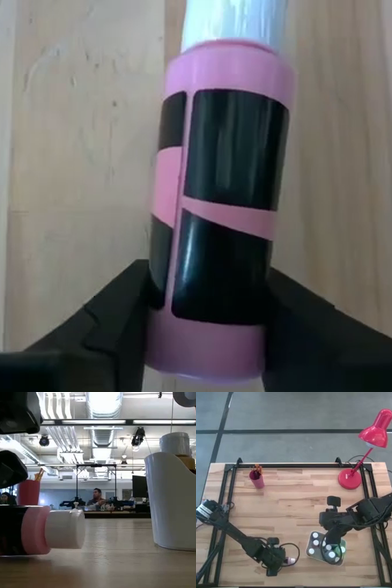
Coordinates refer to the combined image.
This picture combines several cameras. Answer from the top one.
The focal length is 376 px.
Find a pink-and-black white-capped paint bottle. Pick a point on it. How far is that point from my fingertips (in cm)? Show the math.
Where the fingertips would meet: pixel (196, 277), depth ≈ 11.0 cm
Pink-and-black white-capped paint bottle: pixel (222, 208), depth ≈ 8.3 cm
Forward = object depth - fingertip depth = 8.3 - 11.0 = -2.7 cm
Right of the fingertips ≈ 0.3 cm
Down from the fingertips ≈ -2.0 cm
Total distance = √(forward² + right² + down²) = √((-2.7)² + 0.3² + (-2.0)²) = 3.4 cm
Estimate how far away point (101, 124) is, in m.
0.113
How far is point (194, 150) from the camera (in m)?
0.085
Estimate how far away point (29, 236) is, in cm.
10.8
